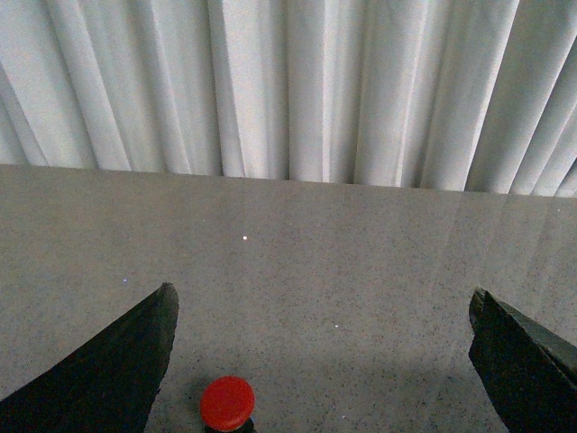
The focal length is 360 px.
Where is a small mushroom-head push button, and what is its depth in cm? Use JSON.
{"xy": [227, 402], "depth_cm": 24.4}
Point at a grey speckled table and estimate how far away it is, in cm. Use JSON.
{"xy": [360, 271], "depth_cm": 47.5}
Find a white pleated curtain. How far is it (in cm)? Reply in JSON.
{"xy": [288, 81], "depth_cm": 62.5}
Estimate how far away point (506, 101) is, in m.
0.584
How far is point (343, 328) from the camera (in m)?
0.389
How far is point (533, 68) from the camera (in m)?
0.540
